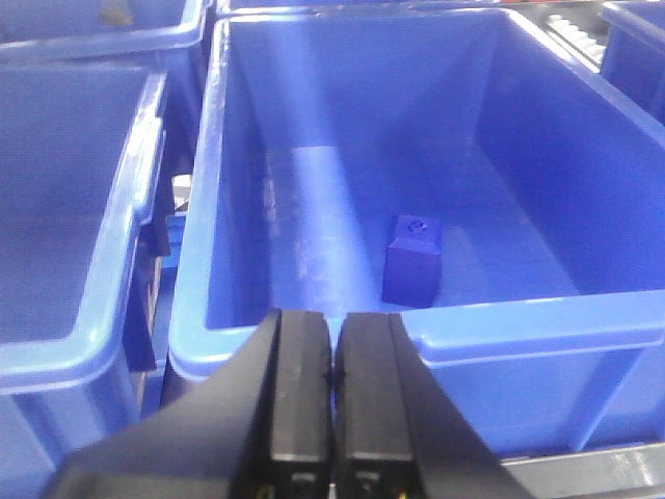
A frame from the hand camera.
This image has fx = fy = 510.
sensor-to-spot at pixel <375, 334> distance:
4 inches
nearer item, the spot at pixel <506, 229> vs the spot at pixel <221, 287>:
the spot at pixel <221, 287>
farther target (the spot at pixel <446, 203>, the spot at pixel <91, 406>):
the spot at pixel <446, 203>
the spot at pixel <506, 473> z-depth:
3 inches
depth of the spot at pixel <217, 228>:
12 inches
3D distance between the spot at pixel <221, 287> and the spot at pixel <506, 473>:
10 inches
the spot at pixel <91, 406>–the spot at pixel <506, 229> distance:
17 inches
